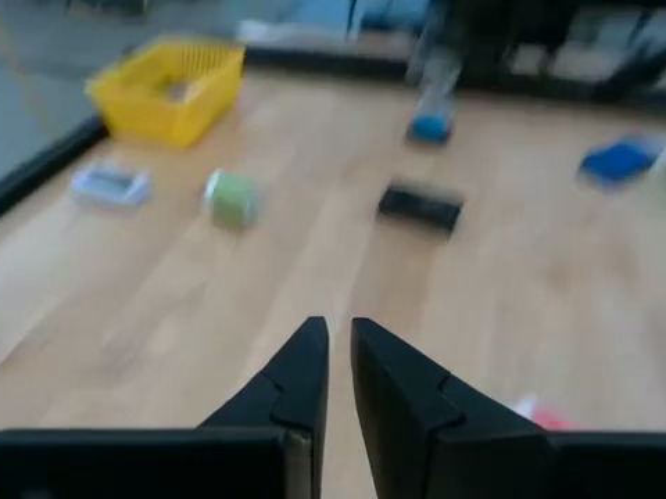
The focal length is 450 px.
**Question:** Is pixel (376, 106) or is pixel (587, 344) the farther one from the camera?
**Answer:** pixel (376, 106)

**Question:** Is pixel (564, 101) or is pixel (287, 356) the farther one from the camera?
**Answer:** pixel (564, 101)

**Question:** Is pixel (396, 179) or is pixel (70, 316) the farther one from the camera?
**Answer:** pixel (396, 179)

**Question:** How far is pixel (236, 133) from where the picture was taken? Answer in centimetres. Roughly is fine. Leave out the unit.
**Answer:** 47

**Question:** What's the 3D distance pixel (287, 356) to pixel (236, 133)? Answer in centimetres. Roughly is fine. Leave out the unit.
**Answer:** 43

